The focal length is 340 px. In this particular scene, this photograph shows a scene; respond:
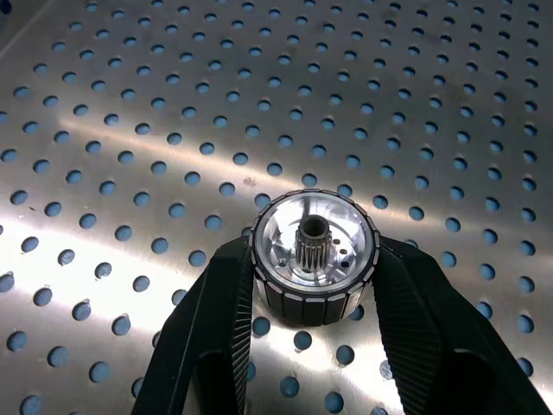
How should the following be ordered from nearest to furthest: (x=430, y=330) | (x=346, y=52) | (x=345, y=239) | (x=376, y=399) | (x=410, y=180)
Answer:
(x=430, y=330) < (x=345, y=239) < (x=376, y=399) < (x=410, y=180) < (x=346, y=52)

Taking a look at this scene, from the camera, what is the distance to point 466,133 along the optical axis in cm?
17.4

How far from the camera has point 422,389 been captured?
6.6 cm

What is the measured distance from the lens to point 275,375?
0.122 metres

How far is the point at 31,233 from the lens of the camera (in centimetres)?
14.2

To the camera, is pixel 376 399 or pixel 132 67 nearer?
pixel 376 399

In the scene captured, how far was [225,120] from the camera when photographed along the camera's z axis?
0.173 m

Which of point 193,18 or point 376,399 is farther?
point 193,18

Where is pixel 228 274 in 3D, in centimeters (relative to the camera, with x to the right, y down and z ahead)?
(-0.9, 1.5, 7.5)

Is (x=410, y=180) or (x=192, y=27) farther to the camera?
(x=192, y=27)

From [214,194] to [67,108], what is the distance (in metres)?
0.092

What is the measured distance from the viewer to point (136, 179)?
15.5 centimetres

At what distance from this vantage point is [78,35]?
194mm

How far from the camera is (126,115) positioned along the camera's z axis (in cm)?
17.0

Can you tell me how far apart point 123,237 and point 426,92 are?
0.555 ft

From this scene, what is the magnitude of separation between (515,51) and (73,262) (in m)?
0.260

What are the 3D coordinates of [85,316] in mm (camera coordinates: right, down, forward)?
(-71, 42, 130)

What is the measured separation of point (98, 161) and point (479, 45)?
0.223 metres

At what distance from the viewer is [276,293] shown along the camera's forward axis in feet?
0.296

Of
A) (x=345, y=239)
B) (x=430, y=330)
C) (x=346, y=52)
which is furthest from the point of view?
(x=346, y=52)

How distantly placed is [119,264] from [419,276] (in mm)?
114

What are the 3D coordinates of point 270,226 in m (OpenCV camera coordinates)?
(0.000, 0.006, 0.096)

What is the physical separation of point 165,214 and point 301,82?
10.0 centimetres
